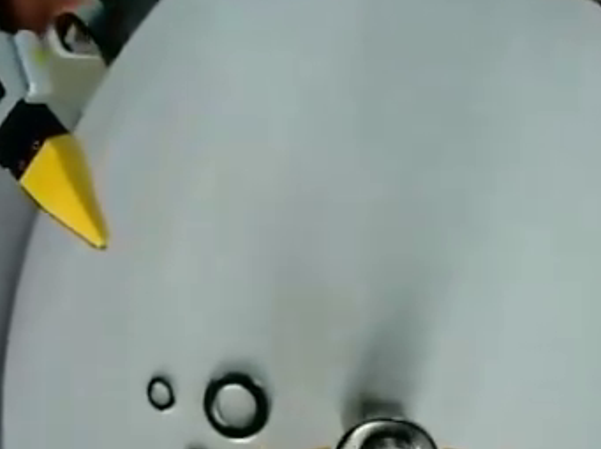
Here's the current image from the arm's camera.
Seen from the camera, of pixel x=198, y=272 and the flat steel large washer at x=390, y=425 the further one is pixel x=198, y=272.
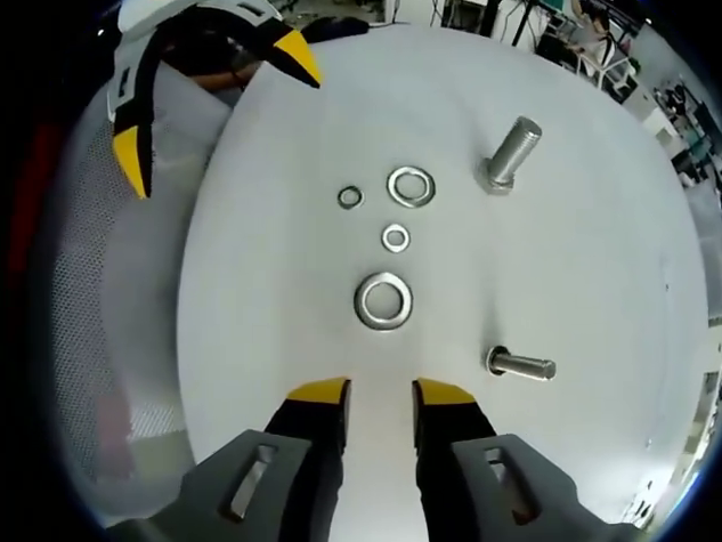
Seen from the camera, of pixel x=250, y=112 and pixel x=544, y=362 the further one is pixel x=250, y=112.
